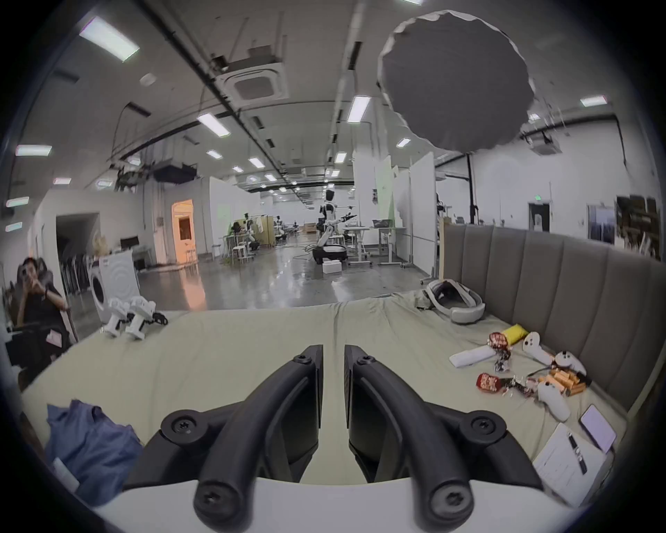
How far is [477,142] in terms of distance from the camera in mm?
746

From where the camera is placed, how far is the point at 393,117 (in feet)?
17.543

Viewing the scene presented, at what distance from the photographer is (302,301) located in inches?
90.83

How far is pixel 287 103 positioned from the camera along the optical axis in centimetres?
475.1

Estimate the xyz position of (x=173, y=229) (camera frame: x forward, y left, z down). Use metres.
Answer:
(5.674, 5.878, -1.380)

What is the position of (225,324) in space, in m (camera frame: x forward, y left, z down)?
(0.747, 0.462, 0.249)

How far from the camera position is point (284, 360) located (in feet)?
1.743

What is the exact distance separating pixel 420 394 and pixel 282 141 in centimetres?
827.0

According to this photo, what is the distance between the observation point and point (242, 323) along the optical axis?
30.23 inches

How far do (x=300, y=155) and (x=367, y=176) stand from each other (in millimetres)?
3400

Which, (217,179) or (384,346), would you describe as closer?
(384,346)

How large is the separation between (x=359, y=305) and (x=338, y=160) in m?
7.178

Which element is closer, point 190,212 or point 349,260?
point 349,260

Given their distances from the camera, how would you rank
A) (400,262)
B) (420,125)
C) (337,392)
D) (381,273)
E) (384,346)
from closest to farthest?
(337,392), (384,346), (420,125), (381,273), (400,262)

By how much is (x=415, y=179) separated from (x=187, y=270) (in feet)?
19.268

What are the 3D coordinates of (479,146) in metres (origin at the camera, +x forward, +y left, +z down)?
(0.759, -0.808, -0.665)

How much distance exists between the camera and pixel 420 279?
2752 mm

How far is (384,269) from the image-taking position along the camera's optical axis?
3459 mm

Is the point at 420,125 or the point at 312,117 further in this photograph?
the point at 312,117

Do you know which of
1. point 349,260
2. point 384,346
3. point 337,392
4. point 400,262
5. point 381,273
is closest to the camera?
point 337,392

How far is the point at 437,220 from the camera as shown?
92.45 inches

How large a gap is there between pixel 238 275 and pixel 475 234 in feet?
13.173

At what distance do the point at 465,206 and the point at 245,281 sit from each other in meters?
8.874
